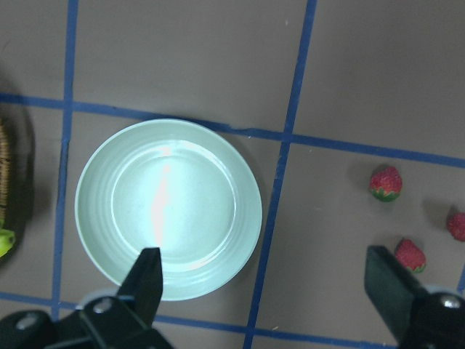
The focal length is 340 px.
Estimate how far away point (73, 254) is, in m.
0.399
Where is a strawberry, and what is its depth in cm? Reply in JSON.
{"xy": [407, 254], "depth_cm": 37.5}
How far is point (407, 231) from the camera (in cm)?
39.1
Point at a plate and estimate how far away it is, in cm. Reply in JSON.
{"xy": [165, 185], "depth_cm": 37.5}
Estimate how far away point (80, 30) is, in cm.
35.1
